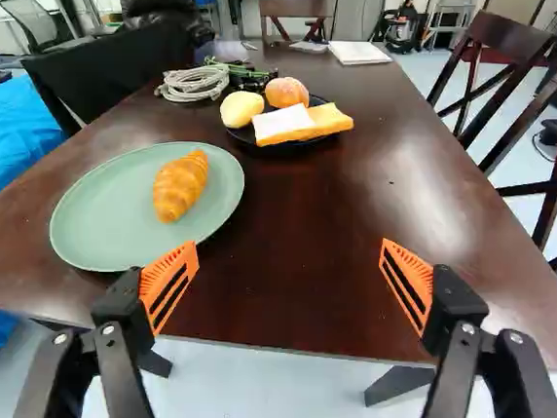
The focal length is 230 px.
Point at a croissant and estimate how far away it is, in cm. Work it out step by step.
Position in the image: (181, 178)
Endpoints: (163, 167), (196, 200)
Apparent size = sqrt((196 - 163)^2 + (200 - 167)^2) = 47 px
Actual size ≈ 6.6 cm
Depth = focal length * actual size / apparent size = 230 * 6.6 / 47 = 32.3 cm
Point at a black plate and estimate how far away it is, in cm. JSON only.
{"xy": [243, 134], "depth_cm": 46.6}
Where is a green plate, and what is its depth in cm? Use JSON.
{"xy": [107, 229], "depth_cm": 30.4}
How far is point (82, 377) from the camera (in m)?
0.103
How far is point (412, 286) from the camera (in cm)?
13.5
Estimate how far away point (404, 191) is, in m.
0.353
